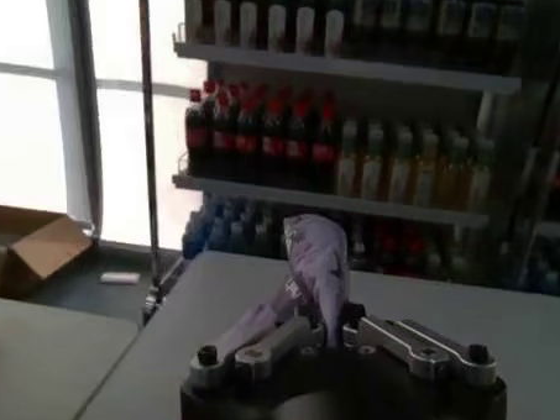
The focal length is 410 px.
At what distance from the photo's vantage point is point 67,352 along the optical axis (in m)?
0.450

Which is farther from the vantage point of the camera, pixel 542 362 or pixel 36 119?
pixel 36 119

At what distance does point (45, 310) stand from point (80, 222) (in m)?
1.793

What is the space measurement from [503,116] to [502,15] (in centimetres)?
27.7

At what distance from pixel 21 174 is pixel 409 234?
1910 millimetres

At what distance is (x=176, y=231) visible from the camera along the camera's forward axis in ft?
6.455

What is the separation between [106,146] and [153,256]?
0.924m

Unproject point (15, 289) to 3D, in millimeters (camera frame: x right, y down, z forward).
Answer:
(-1209, 365, 1930)

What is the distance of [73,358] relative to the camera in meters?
0.441

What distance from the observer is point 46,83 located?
1.903 meters

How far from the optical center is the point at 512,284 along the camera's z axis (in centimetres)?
101.2

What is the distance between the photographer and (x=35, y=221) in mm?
2171

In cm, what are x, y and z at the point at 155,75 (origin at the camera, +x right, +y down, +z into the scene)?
(-52.0, -56.1, 174.0)

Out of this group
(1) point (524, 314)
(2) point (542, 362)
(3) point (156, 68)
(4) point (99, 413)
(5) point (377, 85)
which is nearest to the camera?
(4) point (99, 413)

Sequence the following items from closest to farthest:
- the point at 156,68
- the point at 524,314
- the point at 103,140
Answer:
the point at 524,314 < the point at 156,68 < the point at 103,140

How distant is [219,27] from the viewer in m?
1.092

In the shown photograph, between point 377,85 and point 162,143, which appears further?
point 162,143

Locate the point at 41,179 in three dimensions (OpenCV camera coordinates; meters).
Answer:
(-1.187, -0.151, 2.098)

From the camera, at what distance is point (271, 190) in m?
1.159

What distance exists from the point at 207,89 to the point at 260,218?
0.426 m

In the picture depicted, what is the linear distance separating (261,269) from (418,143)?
0.682 meters

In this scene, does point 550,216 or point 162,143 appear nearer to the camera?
point 550,216

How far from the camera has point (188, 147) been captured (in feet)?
3.940
